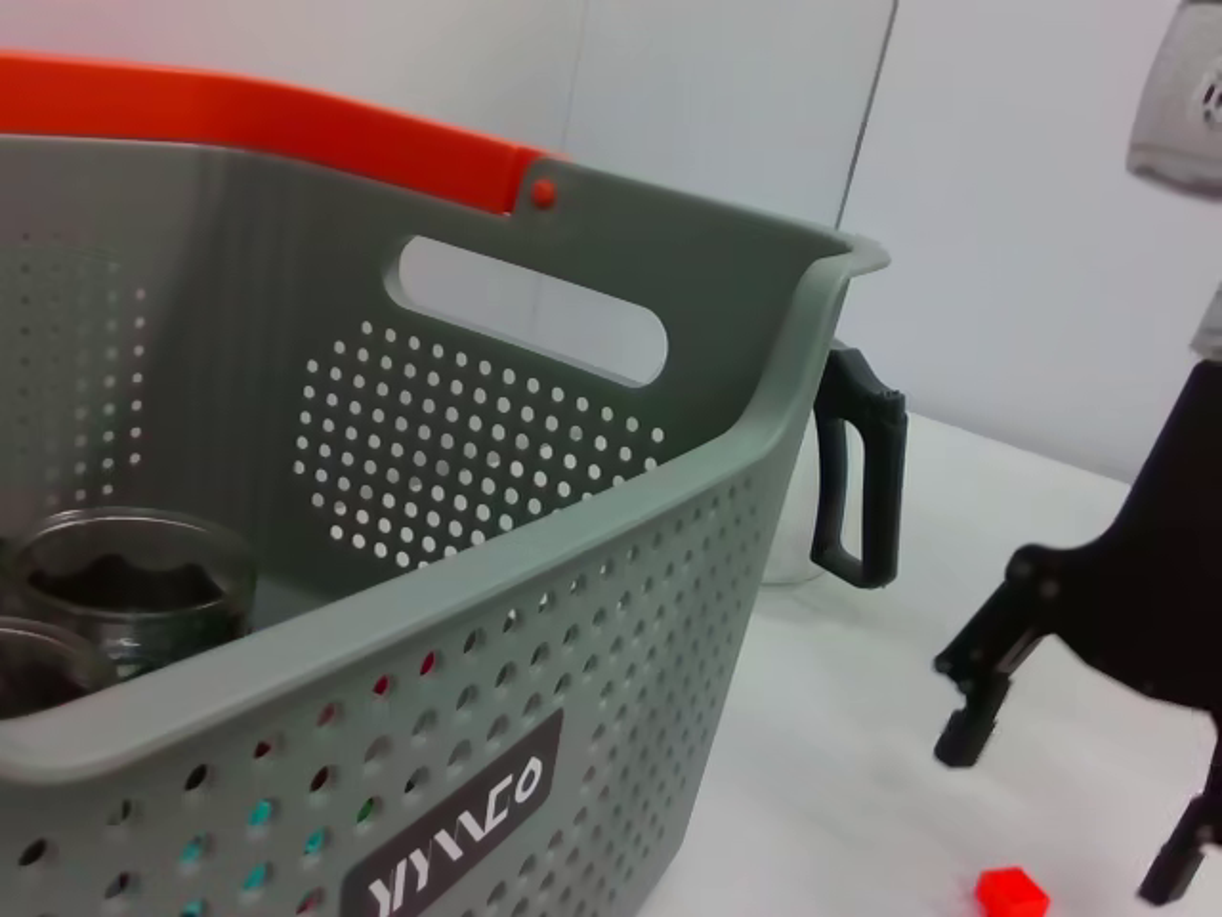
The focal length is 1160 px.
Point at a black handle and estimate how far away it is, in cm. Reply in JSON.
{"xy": [850, 396], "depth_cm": 51.3}
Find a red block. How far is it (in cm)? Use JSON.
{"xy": [1003, 883], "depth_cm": 36.2}
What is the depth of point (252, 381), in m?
0.436
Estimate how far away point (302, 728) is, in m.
0.154
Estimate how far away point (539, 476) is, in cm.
40.2
